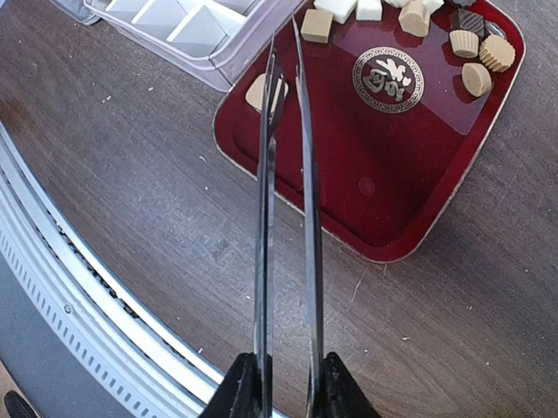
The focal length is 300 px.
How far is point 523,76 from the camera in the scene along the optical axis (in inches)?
7.09

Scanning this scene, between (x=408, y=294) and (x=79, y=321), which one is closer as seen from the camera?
(x=408, y=294)

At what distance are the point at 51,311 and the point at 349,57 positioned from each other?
0.389 metres

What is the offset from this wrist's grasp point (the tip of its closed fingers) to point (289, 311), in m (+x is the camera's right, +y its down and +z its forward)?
(0.003, 0.024, 0.120)

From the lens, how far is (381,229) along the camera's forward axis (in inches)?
7.87

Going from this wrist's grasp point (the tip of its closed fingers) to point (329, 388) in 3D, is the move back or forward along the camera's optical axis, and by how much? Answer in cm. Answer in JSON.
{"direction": "back", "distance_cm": 2.2}

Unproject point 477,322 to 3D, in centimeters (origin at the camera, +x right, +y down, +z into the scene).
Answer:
(15.6, 9.3, 19.0)

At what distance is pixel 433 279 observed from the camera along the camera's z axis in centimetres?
19.6

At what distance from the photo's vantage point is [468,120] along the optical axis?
0.188 meters

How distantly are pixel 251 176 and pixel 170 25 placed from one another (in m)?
0.153

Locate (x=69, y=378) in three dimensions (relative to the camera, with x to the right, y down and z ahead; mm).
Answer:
(-255, 204, 245)

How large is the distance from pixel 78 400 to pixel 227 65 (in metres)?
0.397

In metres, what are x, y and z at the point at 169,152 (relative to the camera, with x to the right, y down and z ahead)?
(-0.092, -0.044, 0.226)

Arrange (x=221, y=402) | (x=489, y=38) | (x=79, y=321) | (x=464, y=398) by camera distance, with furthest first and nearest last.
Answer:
(x=79, y=321)
(x=464, y=398)
(x=489, y=38)
(x=221, y=402)

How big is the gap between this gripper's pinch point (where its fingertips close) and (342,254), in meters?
0.123

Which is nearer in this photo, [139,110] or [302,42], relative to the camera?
[302,42]

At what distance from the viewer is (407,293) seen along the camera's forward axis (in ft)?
0.653

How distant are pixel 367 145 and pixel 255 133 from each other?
0.268 feet

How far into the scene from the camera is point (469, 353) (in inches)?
7.48

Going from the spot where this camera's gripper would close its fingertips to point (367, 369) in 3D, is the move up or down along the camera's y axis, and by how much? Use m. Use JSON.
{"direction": "down", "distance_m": 0.075}

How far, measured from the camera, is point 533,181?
0.181 m

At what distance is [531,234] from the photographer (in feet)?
0.596

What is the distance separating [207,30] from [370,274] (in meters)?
0.218

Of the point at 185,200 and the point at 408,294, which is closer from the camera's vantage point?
the point at 408,294

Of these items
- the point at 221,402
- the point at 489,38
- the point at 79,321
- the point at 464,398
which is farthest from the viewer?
the point at 79,321

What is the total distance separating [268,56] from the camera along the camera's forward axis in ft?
0.647

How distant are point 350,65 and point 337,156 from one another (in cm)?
7.1
